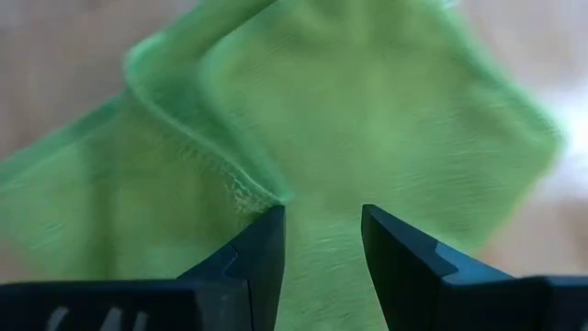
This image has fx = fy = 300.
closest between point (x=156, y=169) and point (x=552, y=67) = Point (x=156, y=169)
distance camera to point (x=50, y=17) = 4.9 inches
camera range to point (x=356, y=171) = 5.6 inches
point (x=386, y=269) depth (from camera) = 3.3 inches
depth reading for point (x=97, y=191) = 4.9 inches
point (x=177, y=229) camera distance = 5.0 inches
